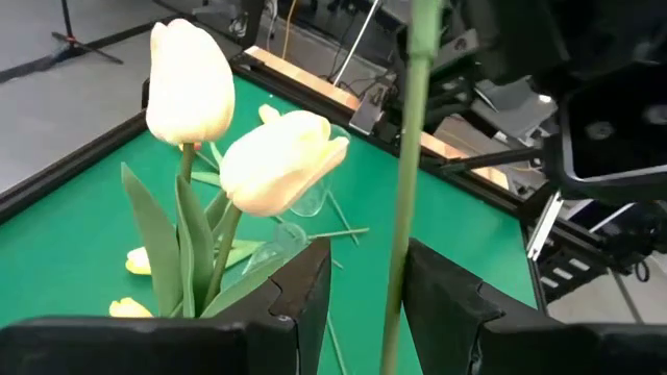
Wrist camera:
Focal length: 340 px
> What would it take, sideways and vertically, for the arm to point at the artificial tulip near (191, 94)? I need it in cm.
It needs 6.3 centimetres left and 4.7 centimetres up.
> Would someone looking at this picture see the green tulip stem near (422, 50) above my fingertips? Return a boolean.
True.
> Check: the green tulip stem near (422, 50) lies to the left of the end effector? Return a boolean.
False
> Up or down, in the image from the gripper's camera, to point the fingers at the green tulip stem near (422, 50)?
Nudge it up.
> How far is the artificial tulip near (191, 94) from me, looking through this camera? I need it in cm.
Close to 12.3 centimetres.
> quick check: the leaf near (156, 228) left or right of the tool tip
My answer: left.
